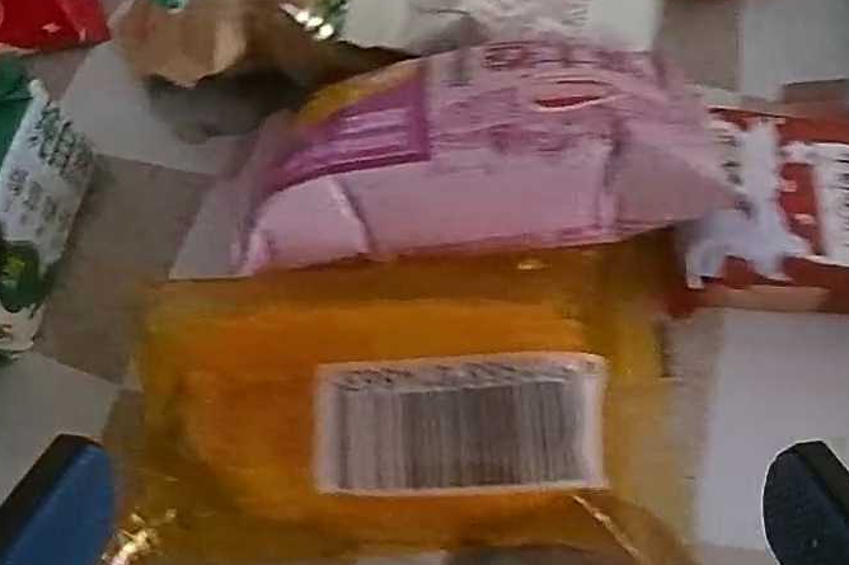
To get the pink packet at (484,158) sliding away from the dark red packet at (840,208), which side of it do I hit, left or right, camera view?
right
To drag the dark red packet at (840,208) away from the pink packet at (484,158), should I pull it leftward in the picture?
no
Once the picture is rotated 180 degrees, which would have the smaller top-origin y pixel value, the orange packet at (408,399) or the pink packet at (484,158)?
the orange packet
